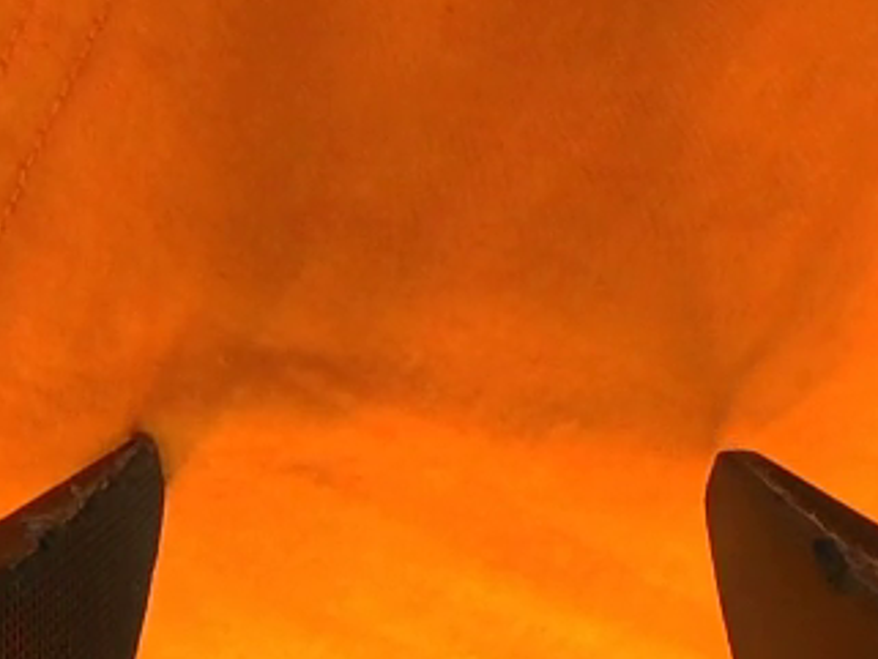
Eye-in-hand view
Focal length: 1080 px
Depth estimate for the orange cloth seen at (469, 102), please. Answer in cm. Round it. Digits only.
13
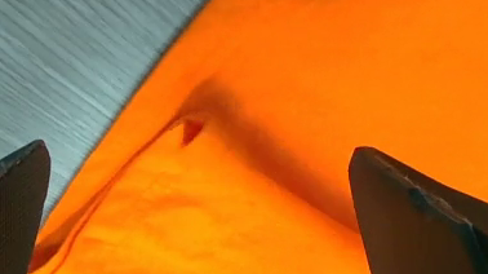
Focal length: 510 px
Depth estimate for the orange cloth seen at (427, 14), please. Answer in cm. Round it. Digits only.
20
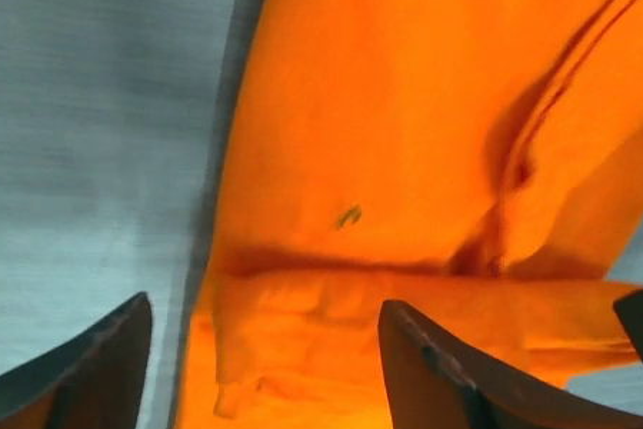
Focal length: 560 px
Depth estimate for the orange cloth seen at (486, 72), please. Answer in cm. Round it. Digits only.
16
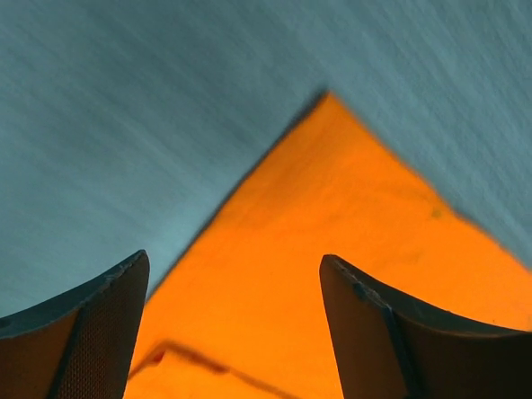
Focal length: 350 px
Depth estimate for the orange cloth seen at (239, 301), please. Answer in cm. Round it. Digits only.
23
